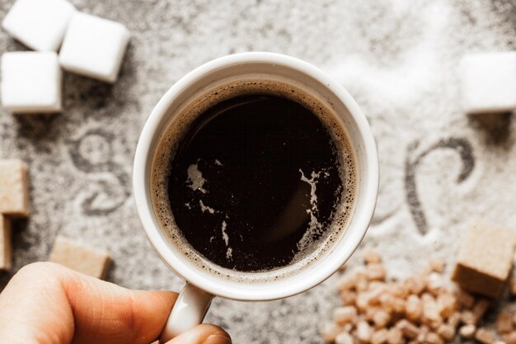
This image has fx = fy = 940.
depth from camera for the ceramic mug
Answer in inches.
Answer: approximately 9.3in
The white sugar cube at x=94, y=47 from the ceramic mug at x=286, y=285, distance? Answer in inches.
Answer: approximately 5.0in
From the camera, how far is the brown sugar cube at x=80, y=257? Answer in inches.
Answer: approximately 12.5in
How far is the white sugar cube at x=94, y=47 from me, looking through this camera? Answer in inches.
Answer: approximately 12.6in
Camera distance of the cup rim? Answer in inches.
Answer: approximately 9.2in
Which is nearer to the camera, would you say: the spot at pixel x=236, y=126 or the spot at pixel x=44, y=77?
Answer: the spot at pixel x=236, y=126
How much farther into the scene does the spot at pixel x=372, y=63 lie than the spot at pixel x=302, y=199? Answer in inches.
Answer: approximately 2.8in
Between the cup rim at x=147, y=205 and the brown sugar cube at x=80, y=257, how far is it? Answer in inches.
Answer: approximately 3.6in
